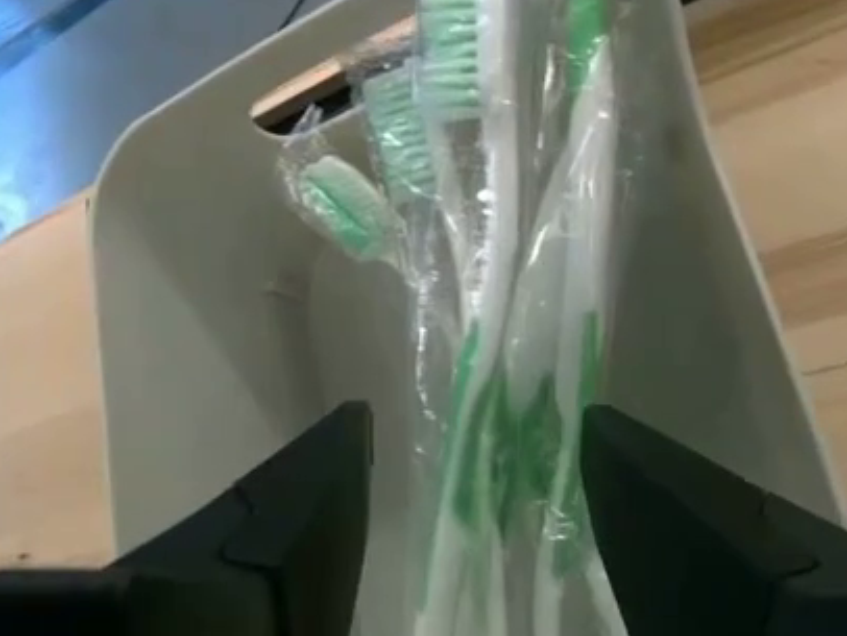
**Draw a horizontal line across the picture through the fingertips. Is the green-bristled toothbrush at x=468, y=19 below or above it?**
In the picture, the green-bristled toothbrush at x=468, y=19 is above the fingertips.

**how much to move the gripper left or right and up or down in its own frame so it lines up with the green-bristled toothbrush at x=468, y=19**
You'd move 0.1 cm to the left and 6.6 cm up.

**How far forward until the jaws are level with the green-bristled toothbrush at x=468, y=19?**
About 3.9 cm along the axis.

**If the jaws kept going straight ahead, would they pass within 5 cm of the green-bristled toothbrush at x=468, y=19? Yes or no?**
No

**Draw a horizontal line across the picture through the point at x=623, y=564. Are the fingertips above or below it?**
In the picture, the fingertips are above the point at x=623, y=564.

